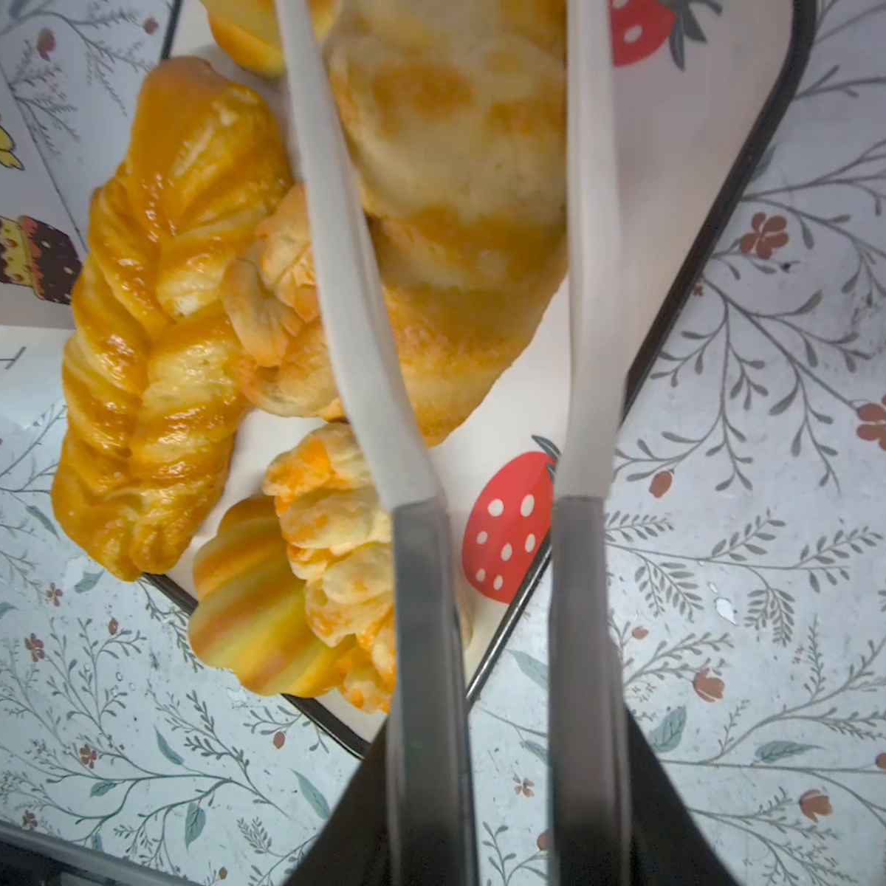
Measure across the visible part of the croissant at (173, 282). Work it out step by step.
Real size: about 22.3 cm
Edges: (119, 576), (212, 72)
Size in the image = sqrt((212 - 119)^2 + (576 - 72)^2) = 513 px
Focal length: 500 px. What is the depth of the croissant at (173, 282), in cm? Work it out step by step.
Depth = focal length * real size / size in the image = 500 * 22.3 / 513 = 21.7 cm
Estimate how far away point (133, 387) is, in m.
0.243
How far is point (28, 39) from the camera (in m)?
0.285
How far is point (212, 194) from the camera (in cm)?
20.9
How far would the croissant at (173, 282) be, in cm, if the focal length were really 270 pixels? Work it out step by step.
Depth = focal length * real size / size in the image = 270 * 22.3 / 513 = 11.7 cm
